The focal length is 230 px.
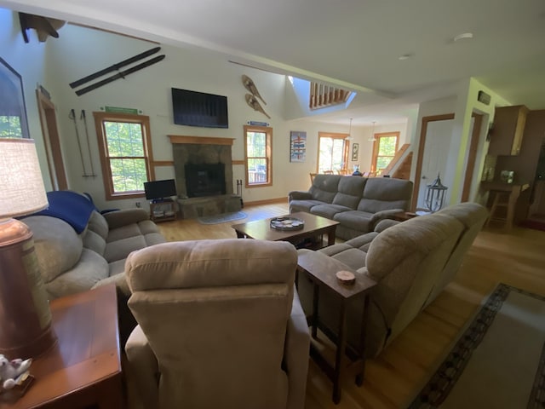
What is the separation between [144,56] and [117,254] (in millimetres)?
4023

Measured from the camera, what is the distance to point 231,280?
78 centimetres

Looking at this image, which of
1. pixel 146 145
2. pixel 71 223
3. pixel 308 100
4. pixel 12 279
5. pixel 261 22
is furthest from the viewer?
pixel 308 100

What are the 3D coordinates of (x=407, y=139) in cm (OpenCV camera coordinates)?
(356, -172, 609)

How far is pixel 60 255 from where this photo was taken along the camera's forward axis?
1.21 m

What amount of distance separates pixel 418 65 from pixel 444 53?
35 cm

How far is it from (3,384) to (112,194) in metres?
4.51

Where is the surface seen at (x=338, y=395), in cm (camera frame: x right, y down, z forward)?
(35, 103, 124)

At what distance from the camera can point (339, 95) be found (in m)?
5.00

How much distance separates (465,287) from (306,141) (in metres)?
5.40

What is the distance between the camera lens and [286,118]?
6289 millimetres

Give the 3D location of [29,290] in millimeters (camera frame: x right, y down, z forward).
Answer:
(-829, 295, 786)

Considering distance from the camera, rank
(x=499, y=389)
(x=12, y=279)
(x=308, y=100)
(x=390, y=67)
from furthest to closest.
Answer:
(x=308, y=100) → (x=390, y=67) → (x=499, y=389) → (x=12, y=279)

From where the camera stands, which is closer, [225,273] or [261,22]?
[225,273]

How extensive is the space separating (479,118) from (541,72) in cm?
113

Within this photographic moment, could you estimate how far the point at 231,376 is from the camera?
90cm

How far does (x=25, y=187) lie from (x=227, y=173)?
4.80 metres

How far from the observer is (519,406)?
1.21 m

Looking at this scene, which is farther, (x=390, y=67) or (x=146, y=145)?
(x=146, y=145)

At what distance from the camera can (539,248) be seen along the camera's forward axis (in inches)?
126

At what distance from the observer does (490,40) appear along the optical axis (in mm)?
2248

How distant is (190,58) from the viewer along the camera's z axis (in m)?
4.74

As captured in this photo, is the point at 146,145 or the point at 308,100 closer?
the point at 146,145
